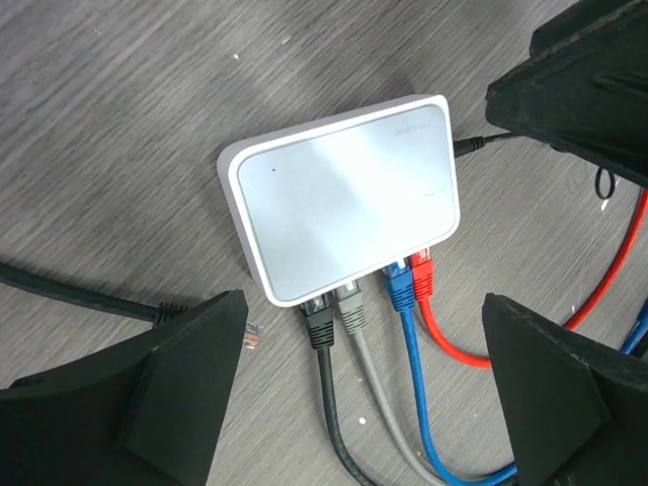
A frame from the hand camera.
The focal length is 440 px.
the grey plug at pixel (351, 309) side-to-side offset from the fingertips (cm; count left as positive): +0.6
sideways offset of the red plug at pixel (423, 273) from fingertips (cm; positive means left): -3.1
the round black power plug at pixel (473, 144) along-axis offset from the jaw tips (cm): 10.0
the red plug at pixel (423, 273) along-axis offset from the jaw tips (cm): 5.4
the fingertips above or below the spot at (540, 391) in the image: above
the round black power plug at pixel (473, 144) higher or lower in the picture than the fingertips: higher
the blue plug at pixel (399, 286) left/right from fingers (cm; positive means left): -1.8
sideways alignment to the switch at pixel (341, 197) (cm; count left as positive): +0.9
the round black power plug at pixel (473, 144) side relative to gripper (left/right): right
